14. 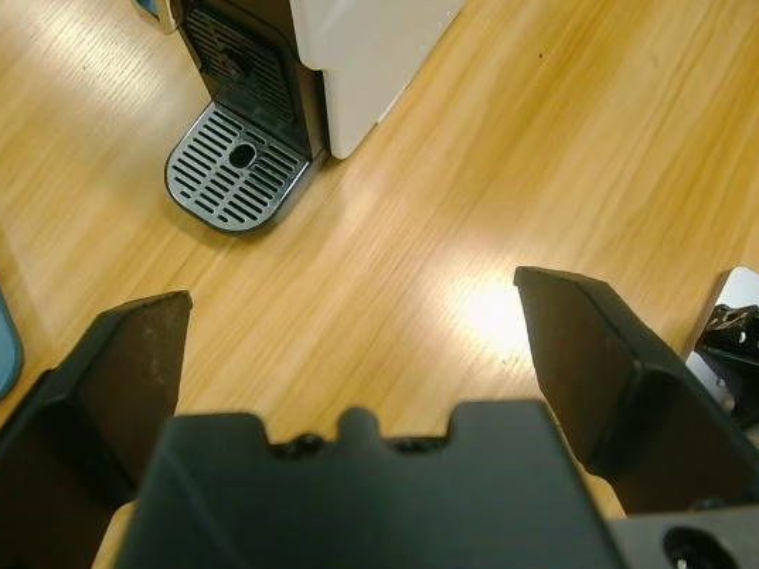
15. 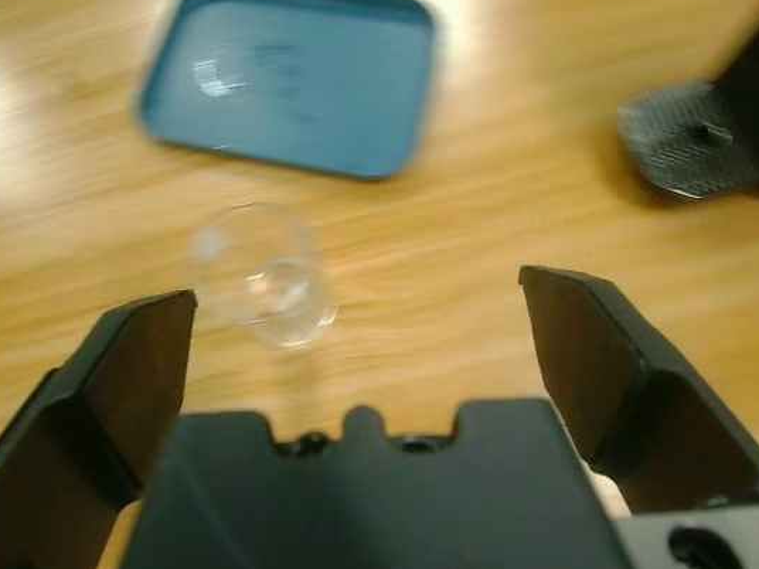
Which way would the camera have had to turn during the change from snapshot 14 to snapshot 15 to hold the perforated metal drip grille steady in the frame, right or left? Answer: Right.
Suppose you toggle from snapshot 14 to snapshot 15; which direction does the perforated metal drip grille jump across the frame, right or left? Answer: Right.
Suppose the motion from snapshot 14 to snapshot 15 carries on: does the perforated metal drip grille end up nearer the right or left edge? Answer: Right.
